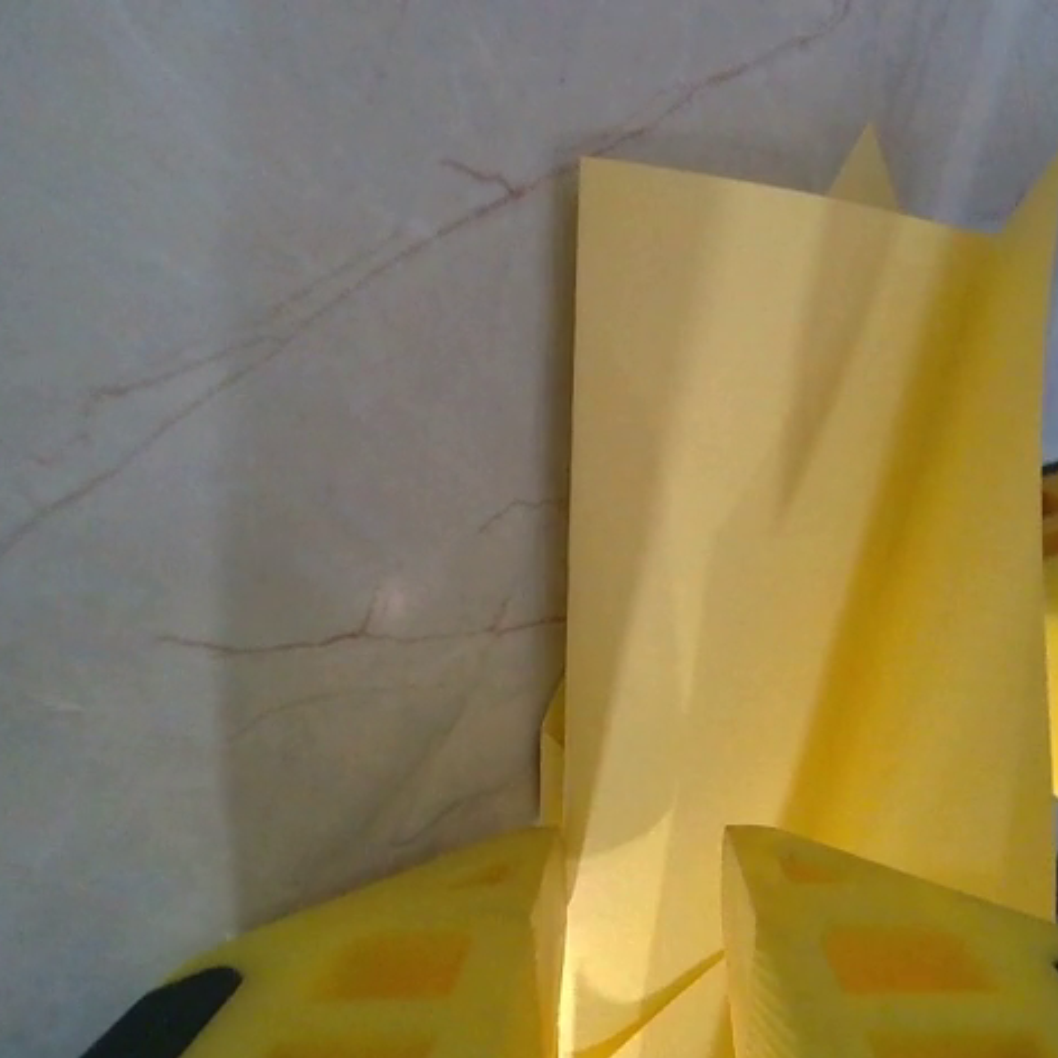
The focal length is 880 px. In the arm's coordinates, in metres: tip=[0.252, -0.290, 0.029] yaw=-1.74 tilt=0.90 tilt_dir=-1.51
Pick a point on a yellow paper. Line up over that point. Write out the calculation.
Yellow paper: at (805, 536)
Where the gripper would land: (592, 848)
Offset right in the picture ≈ 0.037 m
Offset up in the picture ≈ 0.029 m
Picture right, in the arm's axes = (cos(yaw), sin(yaw)) = (cos(-1.74), sin(-1.74)) = (-0.168, -0.986)
Picture up, in the arm's axes = (-sin(yaw), cos(yaw)) = (0.986, -0.168)
Move = offset right * picture right + offset up * picture up = 0.037 * (-0.168, -0.986) + 0.029 * (0.986, -0.168) = (0.022, -0.041) m
Goal = tip + move = (0.252, -0.290) + (0.022, -0.041) = (0.274, -0.331) m
Length of the move = sqrt(0.022^2 + (-0.041)^2) = 0.047 m
Lined up to begin with (within 0.02 m)? 0.047 >= 0.02, so no
